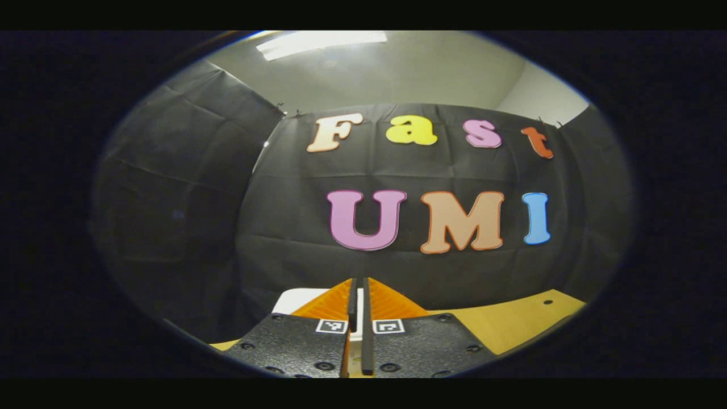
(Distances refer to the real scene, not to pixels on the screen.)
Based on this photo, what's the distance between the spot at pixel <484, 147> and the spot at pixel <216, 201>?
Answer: 1272 mm
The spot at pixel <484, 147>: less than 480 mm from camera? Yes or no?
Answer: No
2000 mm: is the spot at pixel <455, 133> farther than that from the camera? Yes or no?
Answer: No
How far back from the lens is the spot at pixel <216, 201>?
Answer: 606 mm
